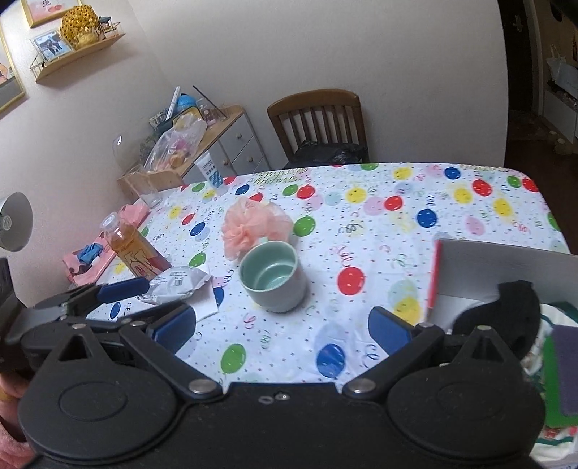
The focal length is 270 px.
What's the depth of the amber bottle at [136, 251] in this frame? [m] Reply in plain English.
The amber bottle at [136, 251] is at a depth of 0.456 m.
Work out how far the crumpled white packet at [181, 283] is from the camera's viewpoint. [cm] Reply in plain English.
Along the camera's viewing axis, the crumpled white packet at [181, 283] is 44.5 cm out.
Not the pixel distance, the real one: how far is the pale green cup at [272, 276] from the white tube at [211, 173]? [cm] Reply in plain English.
A string stretched from the pale green cup at [272, 276] to the white tube at [211, 173] would measure 37.1 cm.
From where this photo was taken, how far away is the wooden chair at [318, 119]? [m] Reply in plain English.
The distance between the lens and the wooden chair at [318, 119] is 1.177 m.
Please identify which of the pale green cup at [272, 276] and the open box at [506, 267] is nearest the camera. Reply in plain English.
In this photo, of the pale green cup at [272, 276] and the open box at [506, 267], the one closer to the camera is the open box.
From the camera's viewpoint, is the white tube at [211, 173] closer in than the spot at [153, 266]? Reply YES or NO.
NO.
